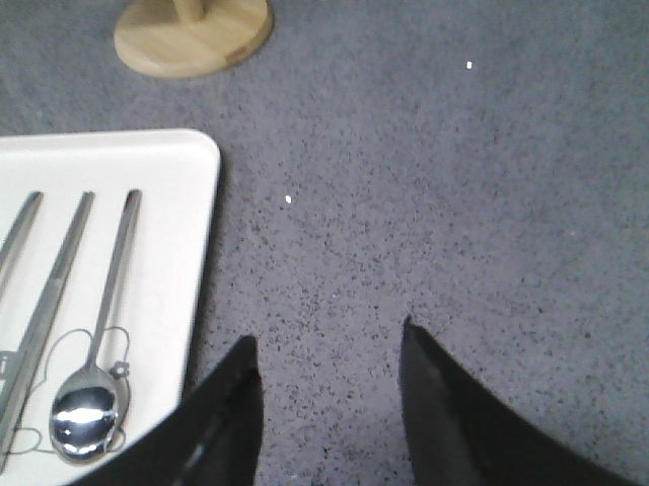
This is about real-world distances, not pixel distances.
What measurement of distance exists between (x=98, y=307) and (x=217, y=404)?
10.26 inches

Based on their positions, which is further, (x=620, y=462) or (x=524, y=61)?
(x=524, y=61)

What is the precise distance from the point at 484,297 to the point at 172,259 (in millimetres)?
199

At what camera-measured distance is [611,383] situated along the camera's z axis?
0.266 metres

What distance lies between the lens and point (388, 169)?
369 mm

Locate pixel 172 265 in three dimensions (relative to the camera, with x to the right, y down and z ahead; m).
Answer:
(-0.097, 0.023, 0.328)

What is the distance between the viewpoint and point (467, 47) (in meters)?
0.451

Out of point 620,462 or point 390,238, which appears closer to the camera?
point 620,462

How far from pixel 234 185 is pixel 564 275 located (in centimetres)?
22.9

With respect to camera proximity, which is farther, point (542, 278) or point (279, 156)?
point (279, 156)

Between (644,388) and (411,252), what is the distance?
0.144 m

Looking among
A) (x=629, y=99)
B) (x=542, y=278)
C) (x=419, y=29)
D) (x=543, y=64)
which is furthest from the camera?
(x=419, y=29)

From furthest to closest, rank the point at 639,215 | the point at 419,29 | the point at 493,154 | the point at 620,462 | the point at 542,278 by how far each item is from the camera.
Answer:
the point at 419,29 → the point at 493,154 → the point at 639,215 → the point at 542,278 → the point at 620,462

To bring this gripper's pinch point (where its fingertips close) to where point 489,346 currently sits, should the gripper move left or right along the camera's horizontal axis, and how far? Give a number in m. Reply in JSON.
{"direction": "right", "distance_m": 0.091}

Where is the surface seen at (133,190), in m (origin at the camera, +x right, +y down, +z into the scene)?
(-0.137, -0.030, 0.367)

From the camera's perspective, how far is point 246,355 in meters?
0.100

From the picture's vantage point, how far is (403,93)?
16.52 inches

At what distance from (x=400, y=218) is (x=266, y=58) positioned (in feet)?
0.717

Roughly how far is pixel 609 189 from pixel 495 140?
0.279 ft

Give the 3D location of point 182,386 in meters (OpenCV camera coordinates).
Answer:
(-0.076, 0.084, 0.273)

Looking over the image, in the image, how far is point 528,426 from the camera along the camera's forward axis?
0.074 m

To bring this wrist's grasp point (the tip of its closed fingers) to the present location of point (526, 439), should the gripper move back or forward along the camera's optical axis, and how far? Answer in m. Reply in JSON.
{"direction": "back", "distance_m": 0.046}

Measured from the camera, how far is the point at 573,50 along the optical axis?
439 millimetres

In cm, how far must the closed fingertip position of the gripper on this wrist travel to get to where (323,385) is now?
16.8

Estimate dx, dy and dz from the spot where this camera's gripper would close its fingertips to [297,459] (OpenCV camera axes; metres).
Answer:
(-0.015, 0.084, 0.139)

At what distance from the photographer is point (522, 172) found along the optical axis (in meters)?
0.359

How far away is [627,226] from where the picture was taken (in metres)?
0.326
